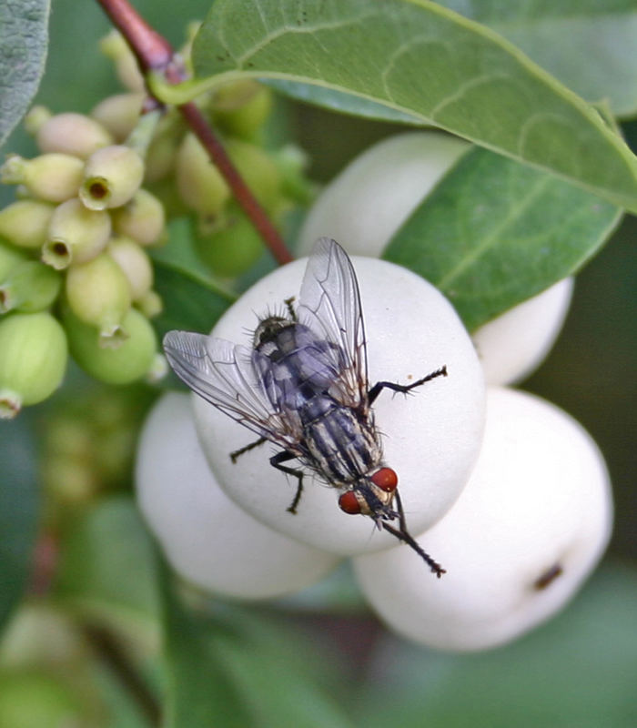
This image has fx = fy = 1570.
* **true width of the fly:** 0.4 in
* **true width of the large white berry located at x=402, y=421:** 0.5 in
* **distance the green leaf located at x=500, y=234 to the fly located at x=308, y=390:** 0.4 in
